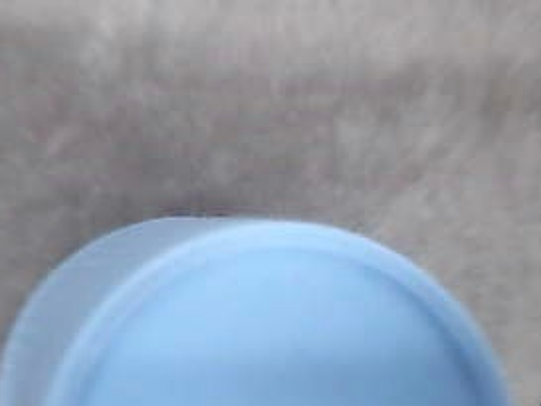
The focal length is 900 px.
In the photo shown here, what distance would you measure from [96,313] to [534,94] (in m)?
0.166

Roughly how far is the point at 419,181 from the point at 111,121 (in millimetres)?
77

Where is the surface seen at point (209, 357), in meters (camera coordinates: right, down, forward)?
(-0.007, 0.017, 0.098)

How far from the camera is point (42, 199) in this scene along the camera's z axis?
0.207 meters

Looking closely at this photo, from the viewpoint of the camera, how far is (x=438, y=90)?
0.229 meters

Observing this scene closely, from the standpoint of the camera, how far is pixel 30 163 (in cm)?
20.7

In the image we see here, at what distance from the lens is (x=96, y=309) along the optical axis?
98 millimetres

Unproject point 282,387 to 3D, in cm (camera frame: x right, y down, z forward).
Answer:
(0.1, 2.0, 10.0)

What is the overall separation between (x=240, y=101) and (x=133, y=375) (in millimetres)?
130

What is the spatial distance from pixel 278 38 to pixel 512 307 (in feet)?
0.288

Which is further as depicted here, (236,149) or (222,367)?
(236,149)

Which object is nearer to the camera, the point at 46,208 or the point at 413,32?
the point at 46,208

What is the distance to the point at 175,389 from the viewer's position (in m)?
0.097

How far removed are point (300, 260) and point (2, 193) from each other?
122mm

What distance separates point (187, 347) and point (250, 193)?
0.392 feet

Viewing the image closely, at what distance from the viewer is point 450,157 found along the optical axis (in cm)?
22.7

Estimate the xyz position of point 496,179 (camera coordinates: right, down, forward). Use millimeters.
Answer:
(56, -6, 229)

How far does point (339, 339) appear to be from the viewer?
10.2 centimetres

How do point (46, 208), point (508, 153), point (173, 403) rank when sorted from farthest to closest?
point (508, 153) > point (46, 208) > point (173, 403)

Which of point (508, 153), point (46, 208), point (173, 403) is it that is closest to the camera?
point (173, 403)

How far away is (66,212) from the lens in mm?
207

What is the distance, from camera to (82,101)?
0.695 feet
